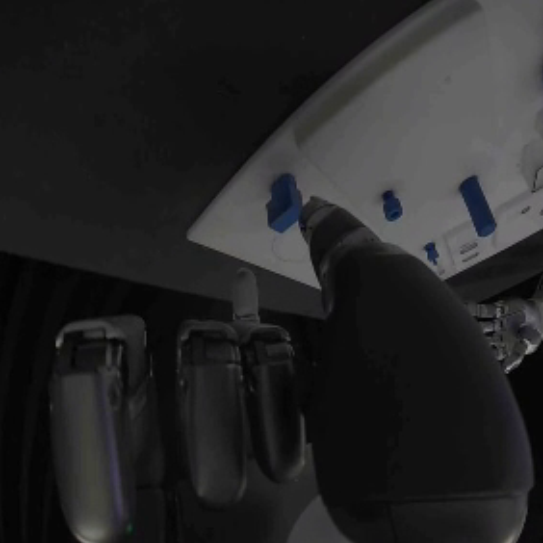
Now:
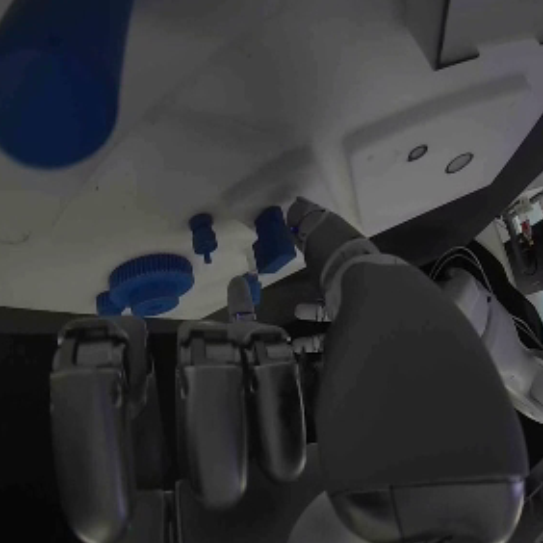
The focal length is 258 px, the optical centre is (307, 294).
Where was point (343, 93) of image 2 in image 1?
[498, 195]
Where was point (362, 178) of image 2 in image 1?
[501, 224]
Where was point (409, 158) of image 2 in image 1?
[521, 213]
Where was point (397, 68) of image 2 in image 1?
[517, 184]
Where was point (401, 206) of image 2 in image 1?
[516, 234]
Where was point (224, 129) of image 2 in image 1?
[458, 211]
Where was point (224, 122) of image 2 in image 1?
[459, 209]
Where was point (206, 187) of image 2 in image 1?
[441, 231]
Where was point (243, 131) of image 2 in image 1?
[463, 211]
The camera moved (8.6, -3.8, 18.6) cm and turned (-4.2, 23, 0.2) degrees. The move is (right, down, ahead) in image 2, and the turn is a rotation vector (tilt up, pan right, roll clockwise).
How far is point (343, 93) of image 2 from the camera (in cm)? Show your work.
In image 1: (498, 195)
Lens distortion: too large to triangulate
Depth ≈ 9.4 cm
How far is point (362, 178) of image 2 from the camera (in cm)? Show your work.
In image 1: (501, 224)
Lens distortion: too large to triangulate
Depth ≈ 14.3 cm
